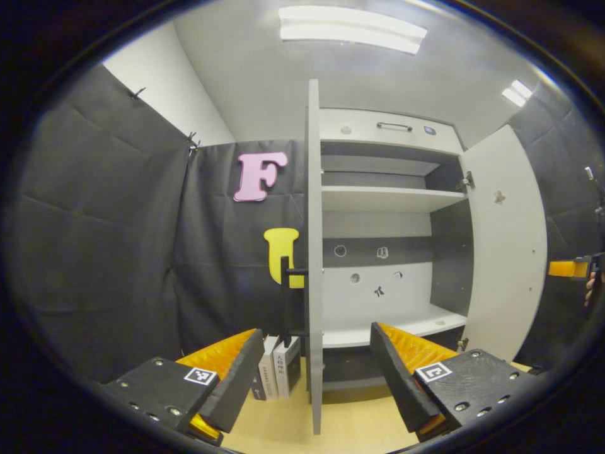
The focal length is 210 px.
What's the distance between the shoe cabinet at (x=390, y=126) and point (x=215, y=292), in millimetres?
The distance of the shoe cabinet at (x=390, y=126) from point (x=215, y=292) is about 898 mm.
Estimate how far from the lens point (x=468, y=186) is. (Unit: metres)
The depth of point (x=468, y=186) is 0.301 m.
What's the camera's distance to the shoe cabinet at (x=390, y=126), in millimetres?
The depth of the shoe cabinet at (x=390, y=126) is 330 mm.
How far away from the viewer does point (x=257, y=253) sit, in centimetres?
Seen from the camera, point (x=257, y=253) lies at a depth of 79.6 cm.
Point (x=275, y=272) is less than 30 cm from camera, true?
no
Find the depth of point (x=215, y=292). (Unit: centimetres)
Point (x=215, y=292) is at a depth of 77.6 cm.
